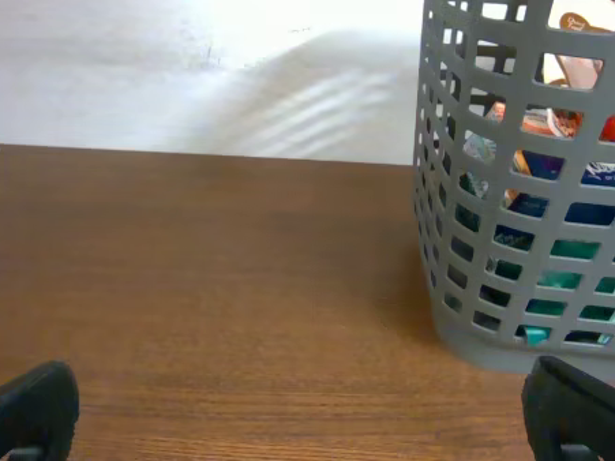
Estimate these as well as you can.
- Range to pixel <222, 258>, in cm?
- 42.0 cm or so.
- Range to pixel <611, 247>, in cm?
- 23.7 cm or so.
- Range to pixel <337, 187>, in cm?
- 55.6 cm or so.
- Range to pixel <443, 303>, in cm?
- 31.3 cm or so.
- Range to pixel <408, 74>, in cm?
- 55.8 cm or so.
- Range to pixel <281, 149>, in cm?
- 61.8 cm or so.
